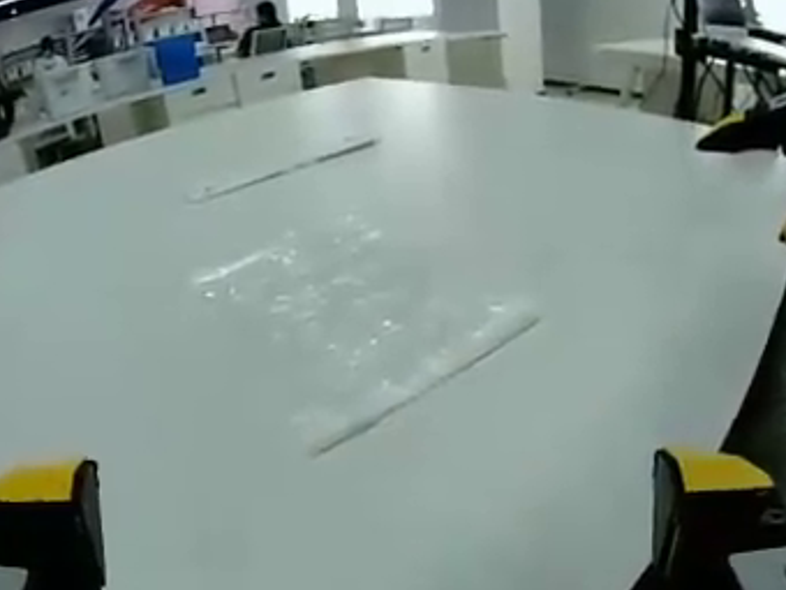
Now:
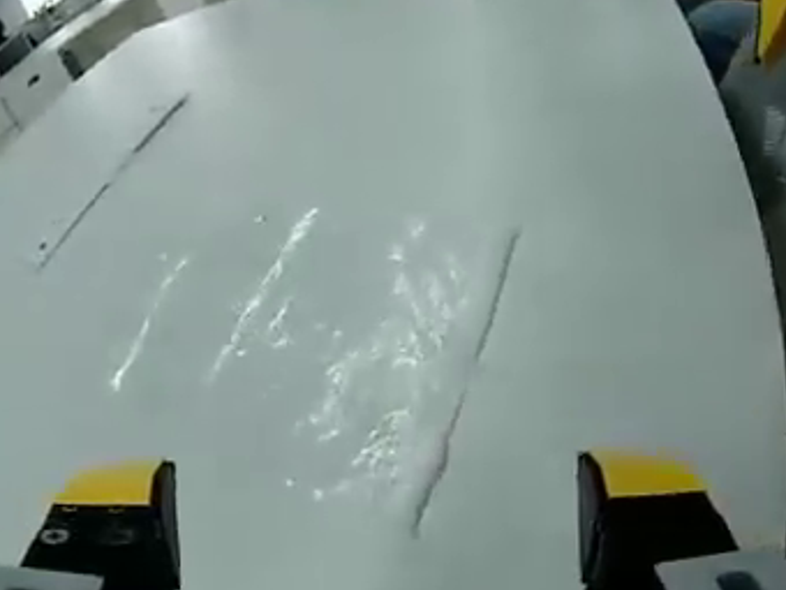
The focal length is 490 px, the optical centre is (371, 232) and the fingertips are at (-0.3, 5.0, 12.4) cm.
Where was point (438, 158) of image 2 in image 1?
[523, 252]
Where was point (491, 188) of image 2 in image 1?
[544, 284]
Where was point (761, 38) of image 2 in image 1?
out of view
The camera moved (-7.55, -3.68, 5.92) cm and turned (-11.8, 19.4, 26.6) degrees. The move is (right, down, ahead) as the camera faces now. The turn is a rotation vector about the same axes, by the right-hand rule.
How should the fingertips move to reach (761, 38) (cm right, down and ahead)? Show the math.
Match in image 1: out of view, so can't triangulate
Estimated depth: about 16.6 cm
Right of the camera: about 18.8 cm
Down from the camera: about -9.4 cm
Offset = (right, down, depth) - fingertips = (18.8, -9.4, 16.6) - (-0.3, 5.0, 12.4) = (19.1, -14.4, 4.2) cm
If I closed now, would that point be between the fingertips? no
